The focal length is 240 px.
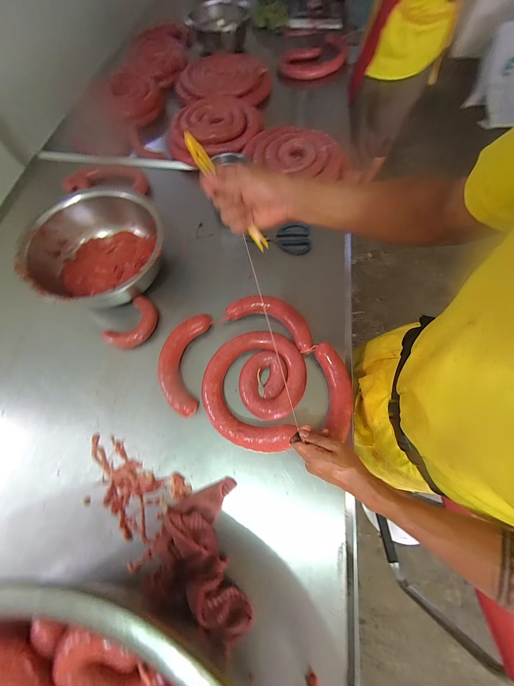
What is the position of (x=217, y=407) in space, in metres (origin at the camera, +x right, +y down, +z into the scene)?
(-0.082, 0.133, 0.499)

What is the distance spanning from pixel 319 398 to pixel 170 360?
1.130 feet

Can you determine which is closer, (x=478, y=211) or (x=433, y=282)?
(x=478, y=211)

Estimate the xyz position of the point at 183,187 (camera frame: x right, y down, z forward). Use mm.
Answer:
(-238, -506, 785)

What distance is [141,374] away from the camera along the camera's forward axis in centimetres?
57.7

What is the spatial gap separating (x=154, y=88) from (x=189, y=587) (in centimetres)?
152.3

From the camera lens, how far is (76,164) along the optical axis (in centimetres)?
76.8

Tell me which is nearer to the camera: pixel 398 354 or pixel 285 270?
pixel 398 354

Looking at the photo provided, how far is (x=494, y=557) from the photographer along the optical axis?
0.27 meters

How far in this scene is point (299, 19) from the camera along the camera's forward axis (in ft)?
3.82

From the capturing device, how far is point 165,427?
535mm

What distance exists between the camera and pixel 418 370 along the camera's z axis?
1.057ft

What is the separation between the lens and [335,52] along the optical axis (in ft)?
3.83

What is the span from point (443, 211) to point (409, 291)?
1.49m

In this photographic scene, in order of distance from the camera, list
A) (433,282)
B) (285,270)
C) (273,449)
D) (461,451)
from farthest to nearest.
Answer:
(433,282)
(285,270)
(273,449)
(461,451)

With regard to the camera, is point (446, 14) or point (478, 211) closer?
point (478, 211)

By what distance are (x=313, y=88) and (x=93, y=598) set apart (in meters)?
1.69

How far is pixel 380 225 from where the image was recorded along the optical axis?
0.35 metres

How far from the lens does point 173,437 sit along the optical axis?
1.728ft

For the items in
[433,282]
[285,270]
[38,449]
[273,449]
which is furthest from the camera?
[433,282]

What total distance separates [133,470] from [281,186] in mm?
580

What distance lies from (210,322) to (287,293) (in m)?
0.27

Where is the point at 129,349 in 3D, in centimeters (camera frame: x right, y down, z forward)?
(-31.3, 1.7, 59.3)
